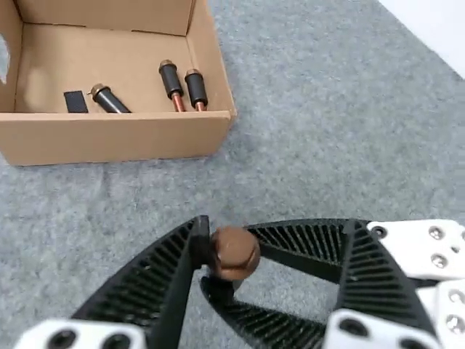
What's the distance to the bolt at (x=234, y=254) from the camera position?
about 12 centimeters
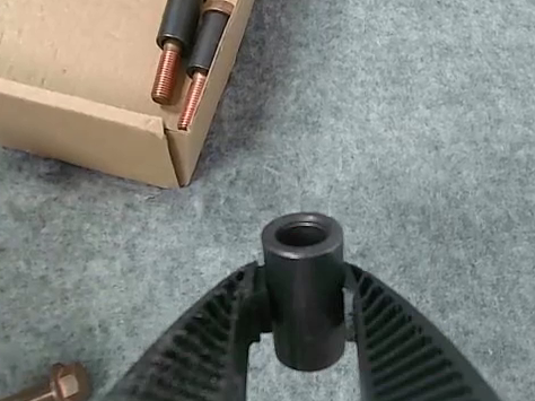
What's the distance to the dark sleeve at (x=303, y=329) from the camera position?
about 13 centimeters
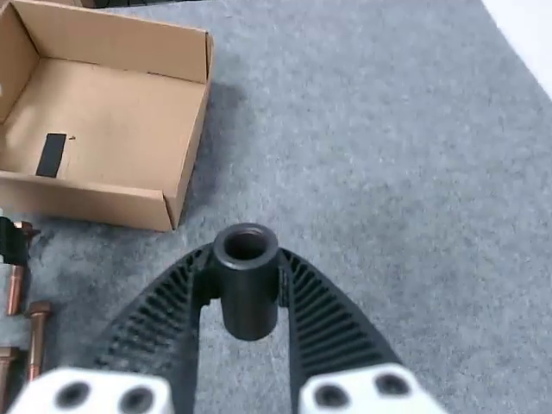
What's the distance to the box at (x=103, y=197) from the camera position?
about 30 centimeters
